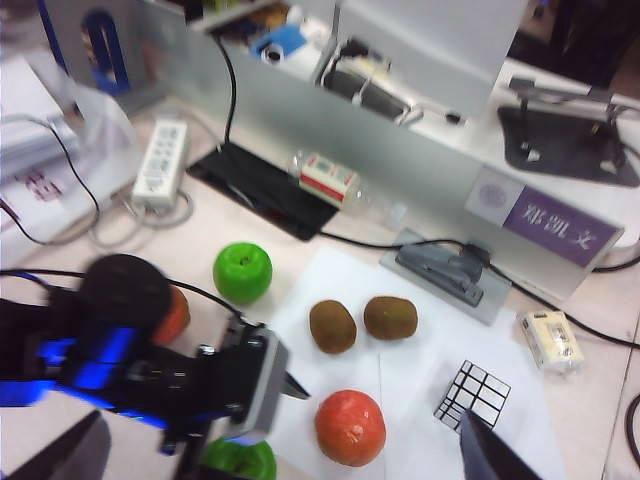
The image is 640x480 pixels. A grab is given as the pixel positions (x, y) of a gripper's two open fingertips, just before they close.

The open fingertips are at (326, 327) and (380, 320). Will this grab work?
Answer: No

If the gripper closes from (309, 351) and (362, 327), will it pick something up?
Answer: Yes

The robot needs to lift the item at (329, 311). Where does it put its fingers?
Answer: [[303, 332], [359, 327]]

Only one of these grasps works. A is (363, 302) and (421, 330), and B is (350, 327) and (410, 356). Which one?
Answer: A

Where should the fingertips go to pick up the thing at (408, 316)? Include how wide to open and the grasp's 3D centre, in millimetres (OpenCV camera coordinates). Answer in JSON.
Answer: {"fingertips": [[356, 316], [420, 321]], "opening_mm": 88, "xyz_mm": [85, 109, 614]}

